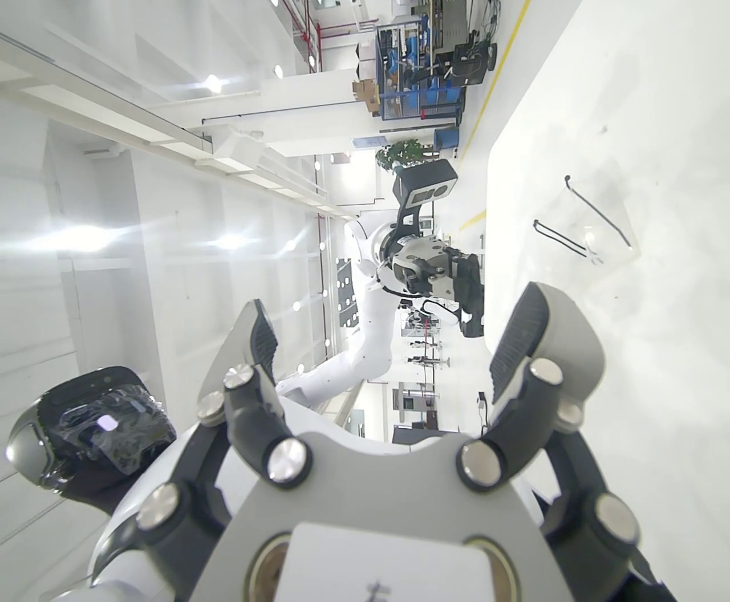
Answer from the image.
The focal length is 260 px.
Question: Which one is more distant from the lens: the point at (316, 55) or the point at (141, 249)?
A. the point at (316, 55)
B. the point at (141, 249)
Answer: A. the point at (316, 55)

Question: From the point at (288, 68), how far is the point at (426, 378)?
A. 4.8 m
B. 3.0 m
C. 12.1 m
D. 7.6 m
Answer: D. 7.6 m

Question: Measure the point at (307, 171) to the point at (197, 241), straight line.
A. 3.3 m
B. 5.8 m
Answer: A. 3.3 m

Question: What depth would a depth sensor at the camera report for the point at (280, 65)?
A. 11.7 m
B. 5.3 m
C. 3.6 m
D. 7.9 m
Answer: B. 5.3 m

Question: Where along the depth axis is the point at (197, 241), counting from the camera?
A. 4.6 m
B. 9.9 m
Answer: A. 4.6 m

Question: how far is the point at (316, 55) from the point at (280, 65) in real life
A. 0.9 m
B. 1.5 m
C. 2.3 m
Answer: A. 0.9 m

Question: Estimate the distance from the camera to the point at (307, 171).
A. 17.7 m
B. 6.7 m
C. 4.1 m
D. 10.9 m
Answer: B. 6.7 m

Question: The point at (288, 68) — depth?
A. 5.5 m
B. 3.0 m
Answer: A. 5.5 m

